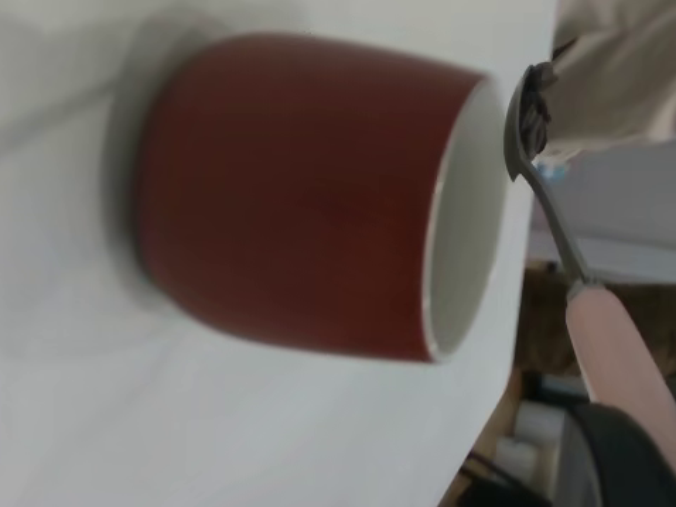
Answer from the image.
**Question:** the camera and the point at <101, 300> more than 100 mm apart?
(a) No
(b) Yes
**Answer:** (b)

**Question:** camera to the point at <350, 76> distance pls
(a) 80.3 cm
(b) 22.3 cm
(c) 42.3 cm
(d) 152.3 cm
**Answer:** (b)

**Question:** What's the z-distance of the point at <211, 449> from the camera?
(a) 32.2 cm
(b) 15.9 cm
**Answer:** (a)

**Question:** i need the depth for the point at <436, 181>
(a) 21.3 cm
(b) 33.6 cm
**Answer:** (a)

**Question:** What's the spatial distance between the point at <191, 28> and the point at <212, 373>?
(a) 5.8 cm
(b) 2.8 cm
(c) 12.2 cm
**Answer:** (c)

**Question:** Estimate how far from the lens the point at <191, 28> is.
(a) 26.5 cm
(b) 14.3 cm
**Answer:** (a)

